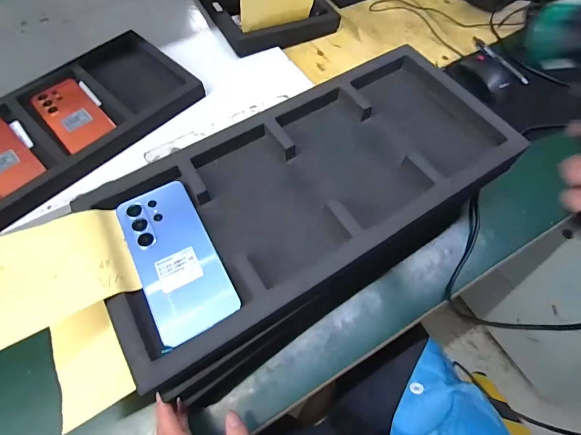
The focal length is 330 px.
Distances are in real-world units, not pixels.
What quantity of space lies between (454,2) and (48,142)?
847 mm

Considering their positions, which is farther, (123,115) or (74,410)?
(123,115)

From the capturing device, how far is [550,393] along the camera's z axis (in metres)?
0.925

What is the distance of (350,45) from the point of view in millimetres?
663

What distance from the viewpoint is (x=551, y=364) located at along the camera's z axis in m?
0.876

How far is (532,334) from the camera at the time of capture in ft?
2.983

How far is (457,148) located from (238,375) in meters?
0.372

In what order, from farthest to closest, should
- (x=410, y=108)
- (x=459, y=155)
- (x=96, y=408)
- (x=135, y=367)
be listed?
(x=410, y=108), (x=459, y=155), (x=96, y=408), (x=135, y=367)

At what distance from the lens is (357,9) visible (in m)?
0.705

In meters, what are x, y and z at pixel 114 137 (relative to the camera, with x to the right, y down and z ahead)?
(-0.269, -0.122, 0.512)

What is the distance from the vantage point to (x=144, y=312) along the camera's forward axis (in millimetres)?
315

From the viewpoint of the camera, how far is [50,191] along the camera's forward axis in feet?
1.566

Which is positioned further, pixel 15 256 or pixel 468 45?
pixel 468 45

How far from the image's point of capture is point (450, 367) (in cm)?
55.1

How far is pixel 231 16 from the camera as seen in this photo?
0.649 m

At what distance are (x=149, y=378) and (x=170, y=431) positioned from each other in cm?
6.2

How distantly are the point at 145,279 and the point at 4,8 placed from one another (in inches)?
28.16

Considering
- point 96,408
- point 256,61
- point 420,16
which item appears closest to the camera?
point 96,408

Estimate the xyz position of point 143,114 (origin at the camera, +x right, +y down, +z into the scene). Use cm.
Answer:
(-23.4, -16.4, 53.2)

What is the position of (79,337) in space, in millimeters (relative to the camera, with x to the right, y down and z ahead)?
(-211, 120, 336)

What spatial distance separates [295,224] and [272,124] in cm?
13.6

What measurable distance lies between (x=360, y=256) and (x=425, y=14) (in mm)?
645

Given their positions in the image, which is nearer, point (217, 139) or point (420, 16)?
point (217, 139)
